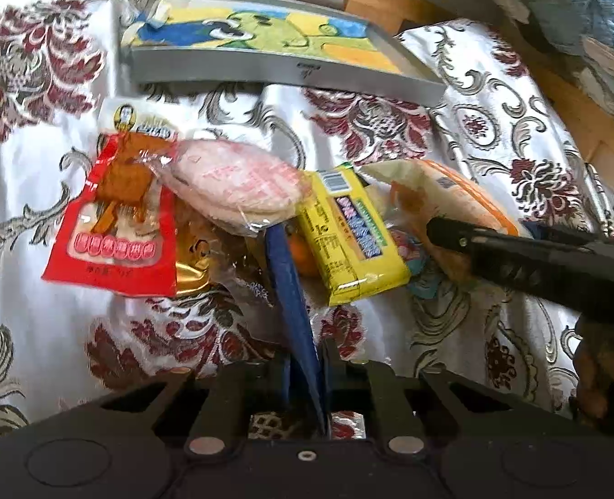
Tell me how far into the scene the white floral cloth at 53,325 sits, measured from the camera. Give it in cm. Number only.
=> 13.5
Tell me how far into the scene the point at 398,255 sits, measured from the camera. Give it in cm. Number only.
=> 20.1
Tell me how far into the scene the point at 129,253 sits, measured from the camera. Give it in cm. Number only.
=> 18.5
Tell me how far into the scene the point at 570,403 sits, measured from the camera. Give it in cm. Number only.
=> 18.0
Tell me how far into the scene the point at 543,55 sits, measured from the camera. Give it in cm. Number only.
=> 44.5
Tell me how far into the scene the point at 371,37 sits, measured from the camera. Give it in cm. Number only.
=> 48.6
